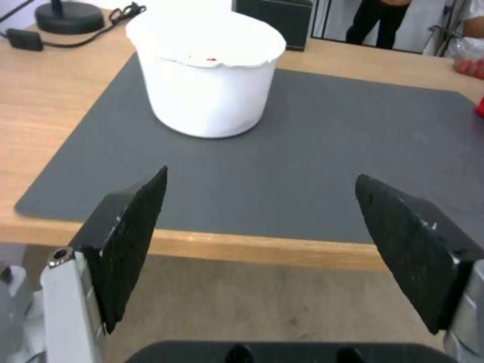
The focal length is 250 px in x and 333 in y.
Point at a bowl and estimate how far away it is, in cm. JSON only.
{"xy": [206, 75], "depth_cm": 29.1}
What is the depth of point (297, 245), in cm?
25.5
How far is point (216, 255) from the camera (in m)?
0.257
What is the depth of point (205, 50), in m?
0.464
